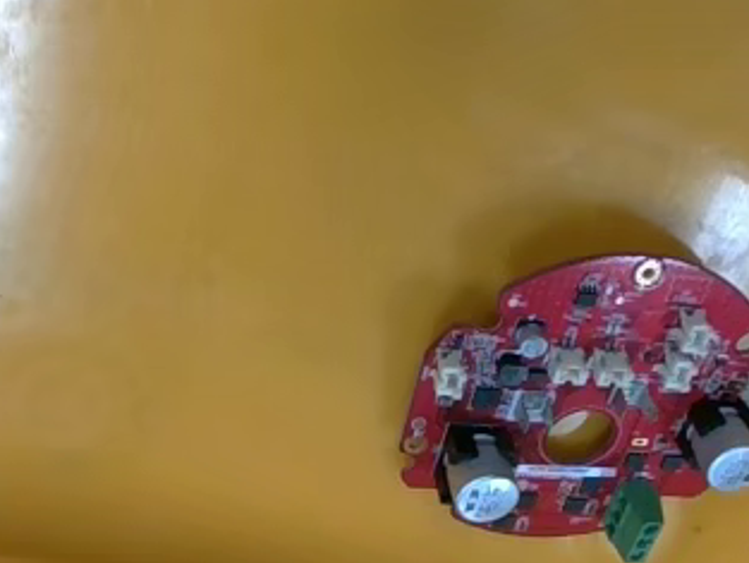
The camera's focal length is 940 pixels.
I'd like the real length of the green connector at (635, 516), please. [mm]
22 mm.

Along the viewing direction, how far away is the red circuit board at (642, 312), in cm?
21.8 cm.

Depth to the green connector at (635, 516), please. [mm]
243 mm.

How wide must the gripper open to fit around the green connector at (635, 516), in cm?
1.5 cm.

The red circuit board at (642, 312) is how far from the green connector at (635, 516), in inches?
2.3 in.

